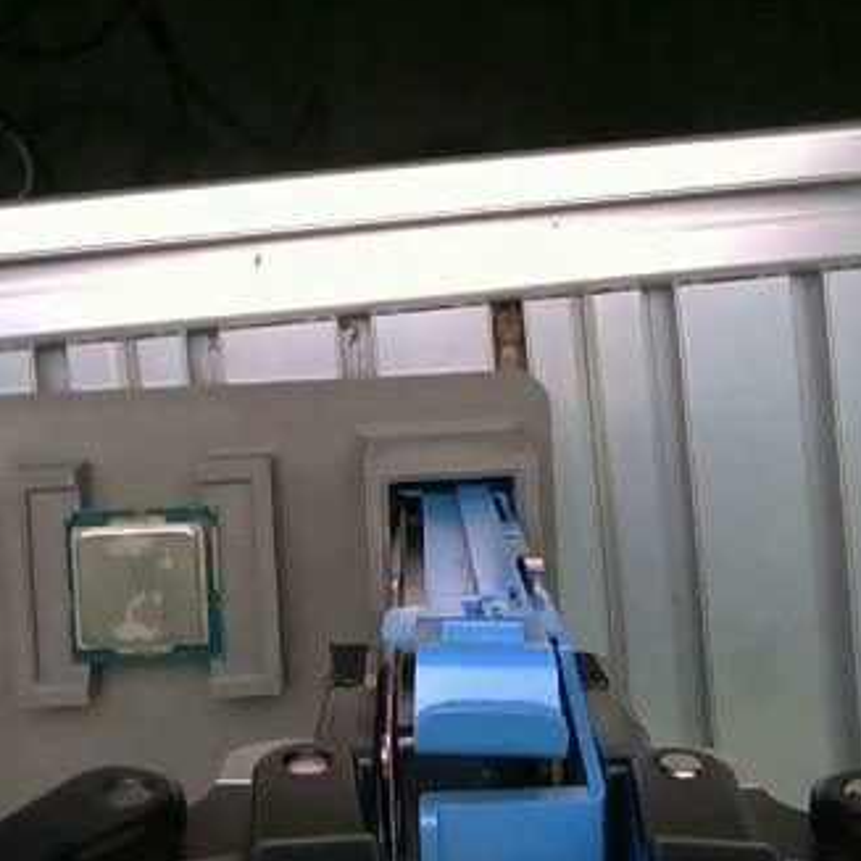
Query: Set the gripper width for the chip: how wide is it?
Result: Roughly 36 millimetres.
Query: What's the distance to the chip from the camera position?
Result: The chip sits about 253 millimetres away.
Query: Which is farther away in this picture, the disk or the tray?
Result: Looks like the tray.
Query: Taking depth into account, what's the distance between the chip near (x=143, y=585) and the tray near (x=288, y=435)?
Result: Best guess: 50 millimetres.
